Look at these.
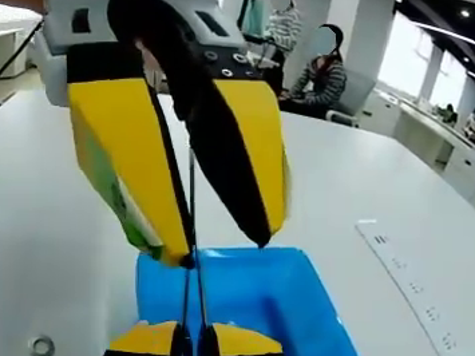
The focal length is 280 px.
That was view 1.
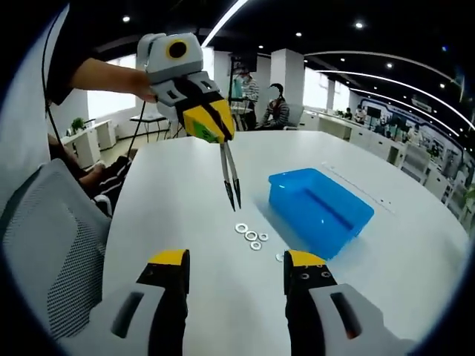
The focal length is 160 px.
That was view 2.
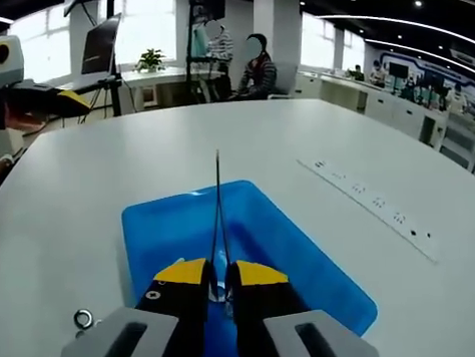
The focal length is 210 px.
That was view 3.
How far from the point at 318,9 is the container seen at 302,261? 584.8 centimetres
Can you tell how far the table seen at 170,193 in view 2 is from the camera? 29.6 centimetres
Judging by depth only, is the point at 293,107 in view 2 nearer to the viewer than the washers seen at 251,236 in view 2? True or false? false
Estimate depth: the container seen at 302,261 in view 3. 14.6 centimetres
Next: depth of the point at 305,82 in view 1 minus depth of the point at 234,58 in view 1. 205.4 centimetres
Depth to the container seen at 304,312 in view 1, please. 18.1 centimetres
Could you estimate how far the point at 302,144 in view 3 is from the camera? 42.4 centimetres
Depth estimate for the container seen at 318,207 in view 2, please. 27.2 centimetres
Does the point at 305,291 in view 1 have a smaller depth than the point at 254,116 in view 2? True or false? true
